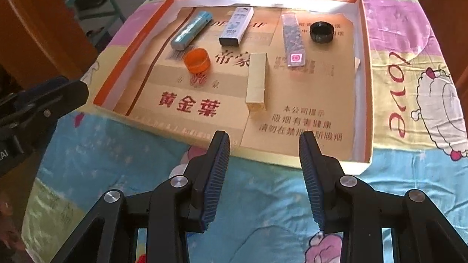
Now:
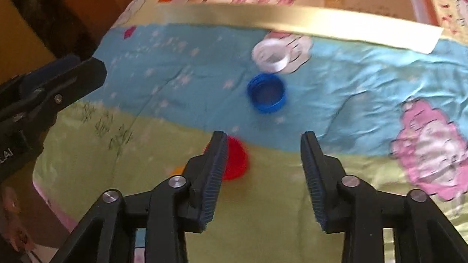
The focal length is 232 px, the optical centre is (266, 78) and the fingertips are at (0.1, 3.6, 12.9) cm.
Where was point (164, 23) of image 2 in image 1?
[105, 117]
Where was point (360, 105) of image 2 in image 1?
[265, 240]
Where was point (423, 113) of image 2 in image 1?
[330, 249]
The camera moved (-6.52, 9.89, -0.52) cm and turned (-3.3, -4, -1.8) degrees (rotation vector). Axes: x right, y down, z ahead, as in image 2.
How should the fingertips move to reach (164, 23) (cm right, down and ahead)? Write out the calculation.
In image 1: (105, 117)
Lens distortion: too large to triangulate
Depth ≈ 26.6 cm
Right of the camera ≈ -12.8 cm
Down from the camera ≈ -6.8 cm
Offset = (right, down, depth) − fingertips = (-12.8, -6.8, 26.6) − (0.1, 3.6, 12.9) = (-12.9, -10.4, 13.7) cm
Would the fingertips close on that exact spot? no
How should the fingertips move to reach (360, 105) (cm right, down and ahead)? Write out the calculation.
In image 1: (265, 240)
Lens distortion: too large to triangulate
Depth ≈ 16.2 cm
Right of the camera ≈ 7.1 cm
Down from the camera ≈ 2.1 cm
Offset = (right, down, depth) − fingertips = (7.1, 2.1, 16.2) − (0.1, 3.6, 12.9) = (7.0, -1.5, 3.3) cm
Would the fingertips close on that exact spot? no
